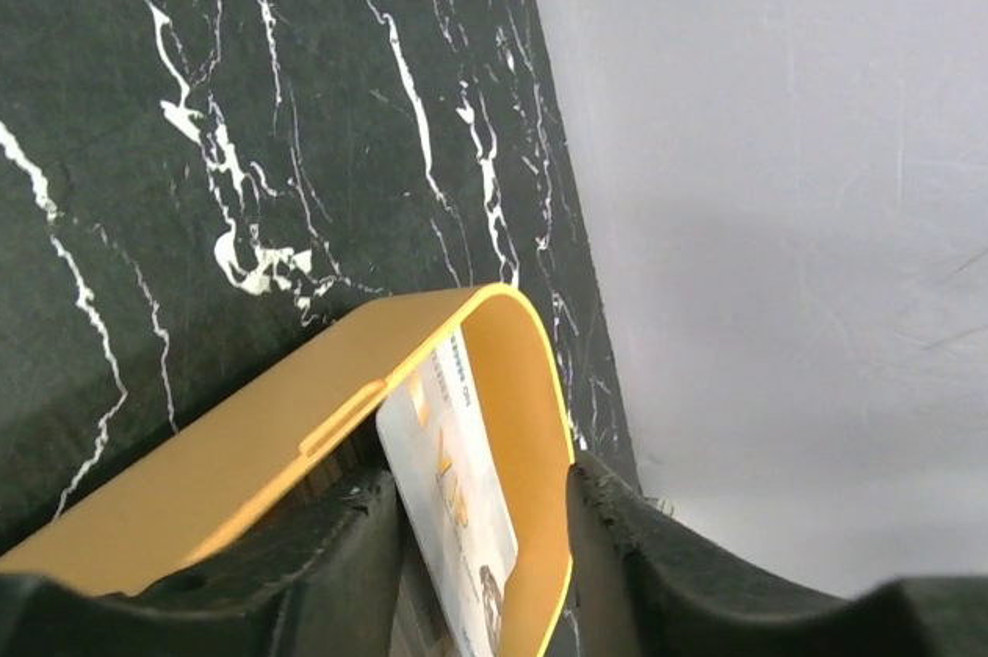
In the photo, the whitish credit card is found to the left of the gripper.
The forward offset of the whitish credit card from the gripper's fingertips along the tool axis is 0.4 in.
